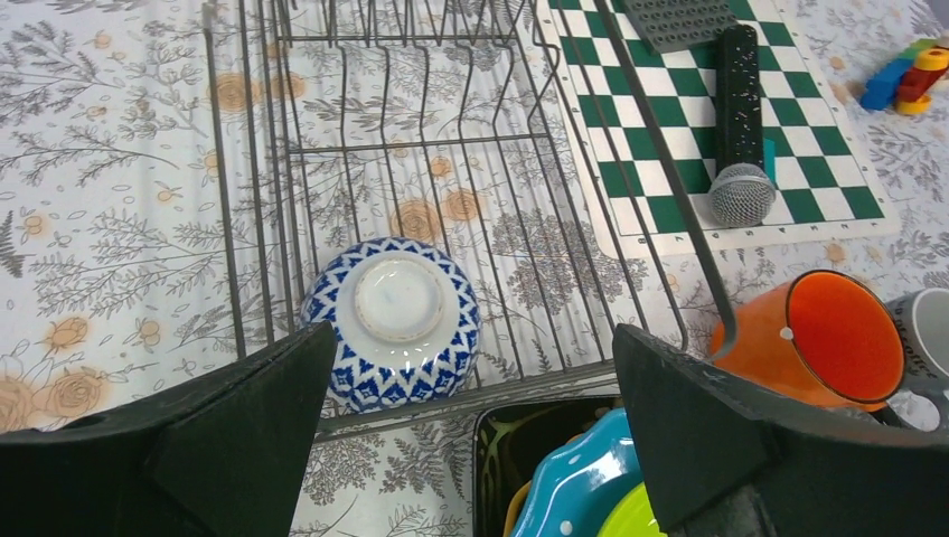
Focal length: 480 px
camera frame (x right, y down, z forward): where is the orange mug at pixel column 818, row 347 relative to the fingertip point, in cm? 26.4, 3.8, 21.6
